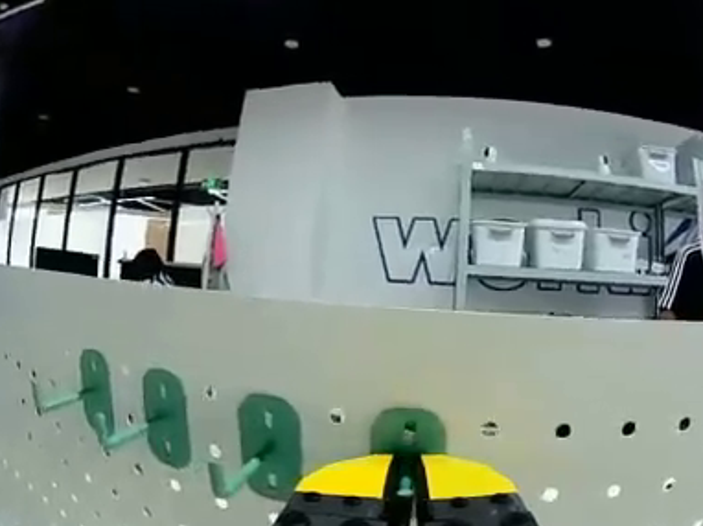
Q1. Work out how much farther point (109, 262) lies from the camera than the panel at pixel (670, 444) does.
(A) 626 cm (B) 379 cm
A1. (B) 379 cm

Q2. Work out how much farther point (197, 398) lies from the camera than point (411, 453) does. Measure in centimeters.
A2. 2 cm

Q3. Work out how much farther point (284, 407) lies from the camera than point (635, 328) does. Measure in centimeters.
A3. 3 cm

